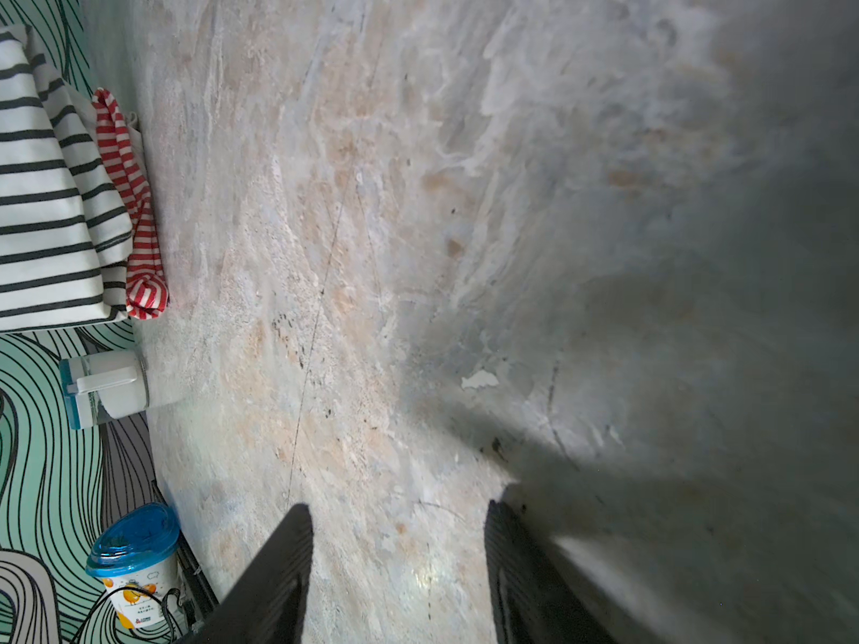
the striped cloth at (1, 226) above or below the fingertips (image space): above
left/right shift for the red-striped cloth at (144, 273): left: 22 centimetres
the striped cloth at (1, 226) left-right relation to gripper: left
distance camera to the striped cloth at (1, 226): 26 centimetres
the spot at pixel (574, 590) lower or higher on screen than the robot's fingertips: lower
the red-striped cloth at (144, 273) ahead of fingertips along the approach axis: 24 centimetres
